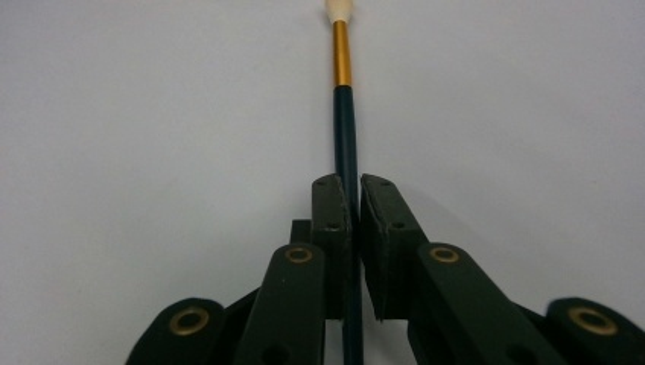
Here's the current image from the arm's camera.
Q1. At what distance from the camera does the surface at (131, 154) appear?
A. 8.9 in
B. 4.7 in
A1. B

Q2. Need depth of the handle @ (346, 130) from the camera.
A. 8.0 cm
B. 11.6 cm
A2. B

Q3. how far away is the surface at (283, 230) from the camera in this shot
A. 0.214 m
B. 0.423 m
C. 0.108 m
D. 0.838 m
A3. C

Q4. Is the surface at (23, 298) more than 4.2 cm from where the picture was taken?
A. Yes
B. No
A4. A

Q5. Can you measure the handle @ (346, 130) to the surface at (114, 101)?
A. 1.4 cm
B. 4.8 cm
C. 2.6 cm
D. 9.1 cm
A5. D

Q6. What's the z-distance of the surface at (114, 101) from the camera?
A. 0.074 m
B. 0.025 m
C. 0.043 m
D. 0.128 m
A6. D

